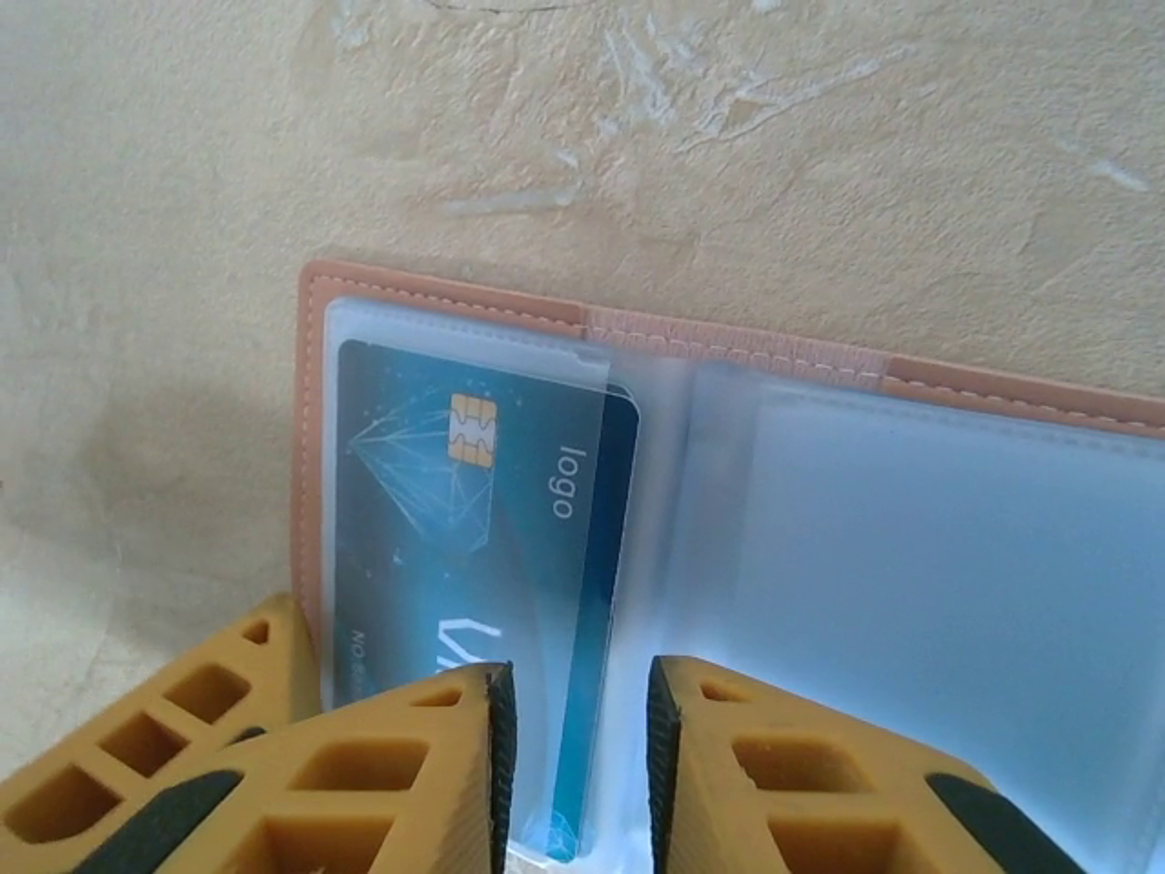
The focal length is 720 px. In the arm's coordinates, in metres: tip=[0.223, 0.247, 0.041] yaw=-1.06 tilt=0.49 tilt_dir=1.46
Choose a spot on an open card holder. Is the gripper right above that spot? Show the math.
Open card holder: at (454, 290)
Going straight down, the gripper lands at: (637, 625)
Gap right in the image ~ -0.035 m
Gap up in the image ~ 0.052 m
Image right, in the arm's axes = (cos(yaw), sin(yaw)) = (cos(-1.06), sin(-1.06)) = (0.489, -0.872)
Image up, in the arm's axes = (-sin(yaw), cos(yaw)) = (0.872, 0.489)
Move = gap right * image right + gap up * image up = -0.035 * (0.489, -0.872) + 0.052 * (0.872, 0.489) = (0.028, 0.056) m
New position = tip + move = (0.223, 0.247) + (0.028, 0.056) = (0.251, 0.303) m
Length of the move = sqrt(0.028**2 + 0.056**2) = 0.063 m
Lined up (within 0.02 m)? 0.063 >= 0.02, so no
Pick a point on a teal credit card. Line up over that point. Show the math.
Teal credit card: at (483, 528)
Going straight down, the gripper lands at: (637, 625)
Gap right in the image ~ -0.026 m
Gap up in the image ~ 0.013 m
Image right, in the arm's axes = (cos(yaw), sin(yaw)) = (cos(-1.06), sin(-1.06)) = (0.489, -0.872)
Image up, in the arm's axes = (-sin(yaw), cos(yaw)) = (0.872, 0.489)
Move = gap right * image right + gap up * image up = -0.026 * (0.489, -0.872) + 0.013 * (0.872, 0.489) = (-0.001, 0.029) m
New position = tip + move = (0.223, 0.247) + (-0.001, 0.029) = (0.222, 0.276) m
Length of the move = sqrt((-0.001)**2 + 0.029**2) = 0.029 m
Lined up before moving (within 0.02 m)? 0.029 >= 0.02, so no
